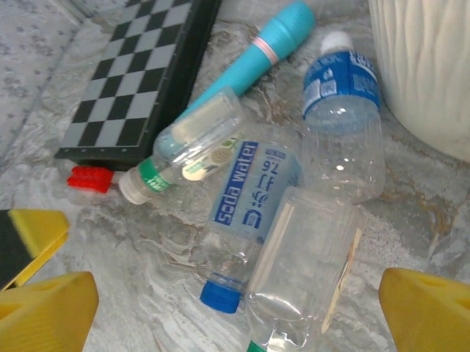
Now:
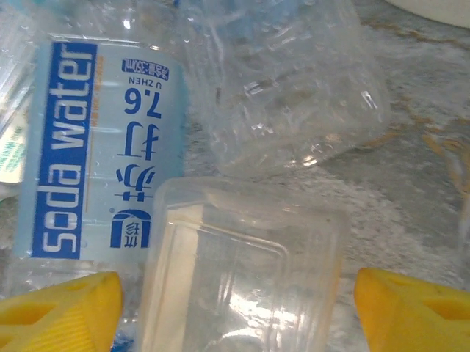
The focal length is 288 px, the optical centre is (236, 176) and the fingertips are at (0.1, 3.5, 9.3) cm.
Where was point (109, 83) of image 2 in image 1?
[259, 158]
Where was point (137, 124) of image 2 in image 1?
[265, 175]
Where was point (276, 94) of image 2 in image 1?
[333, 165]
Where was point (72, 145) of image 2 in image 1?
[239, 180]
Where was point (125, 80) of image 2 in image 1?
[265, 157]
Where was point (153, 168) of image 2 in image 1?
[267, 195]
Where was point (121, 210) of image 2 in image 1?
[250, 209]
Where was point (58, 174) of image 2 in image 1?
[231, 190]
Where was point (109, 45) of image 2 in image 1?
[262, 143]
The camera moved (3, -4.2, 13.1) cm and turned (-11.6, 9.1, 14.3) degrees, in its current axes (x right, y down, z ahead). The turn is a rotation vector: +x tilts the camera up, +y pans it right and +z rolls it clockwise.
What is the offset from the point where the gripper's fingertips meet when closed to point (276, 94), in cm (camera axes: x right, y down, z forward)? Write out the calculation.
Match in image 1: (333, 165)
Lens distortion: too large to triangulate
Depth ≈ 13.9 cm
Right of the camera = (x − centre x) × depth ÷ focal length = (276 − 236) × 13.9 ÷ 288 = 1.9 cm
Down from the camera = (y − centre y) × depth ÷ focal length = (94 − 176) × 13.9 ÷ 288 = -4.0 cm
From the fingertips = (right, down, depth) − fingertips = (1.9, -4.0, 13.9) − (0.1, 3.5, 9.3) = (1.8, -7.5, 4.6) cm
Between the fingers? no
